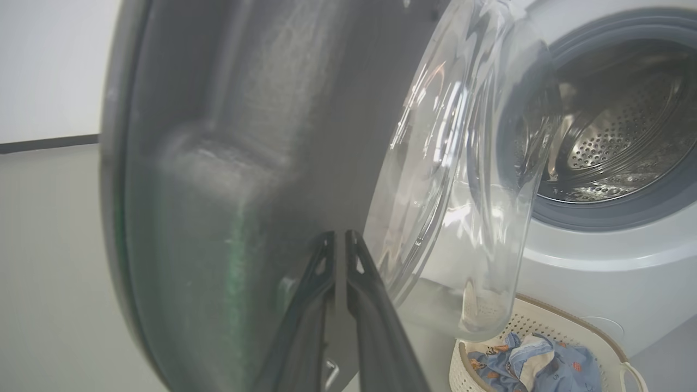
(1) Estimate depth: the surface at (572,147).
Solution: The surface at (572,147) lies at roughly 0.69 metres from the camera.
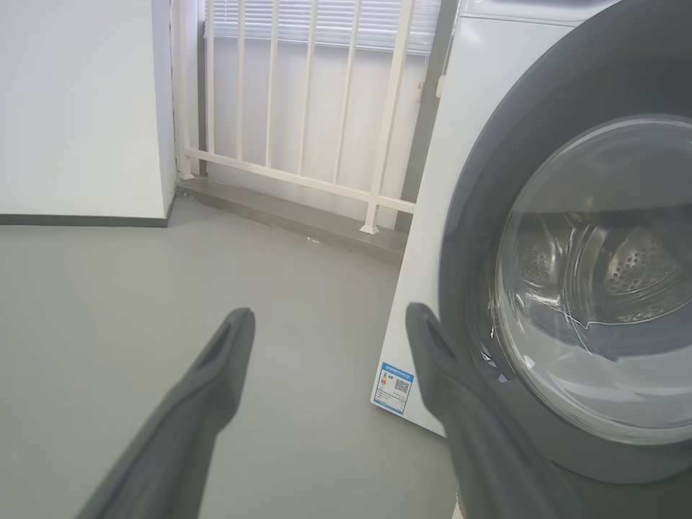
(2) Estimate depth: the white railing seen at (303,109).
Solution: The white railing seen at (303,109) lies at roughly 1.63 metres from the camera.
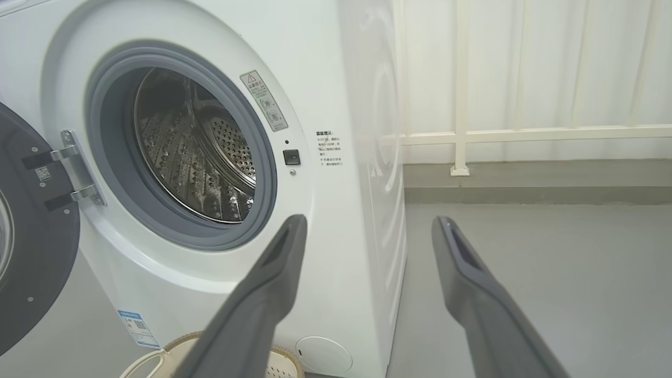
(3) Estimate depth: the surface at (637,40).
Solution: The surface at (637,40) lies at roughly 0.96 metres from the camera.
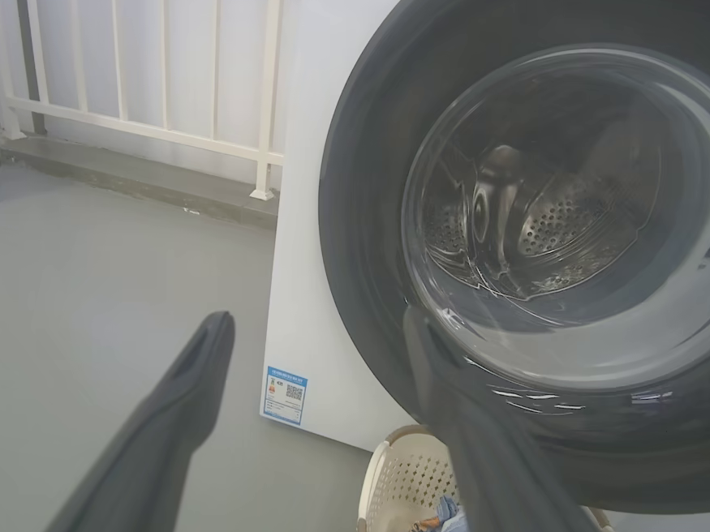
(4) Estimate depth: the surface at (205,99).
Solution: The surface at (205,99) lies at roughly 1.43 metres from the camera.
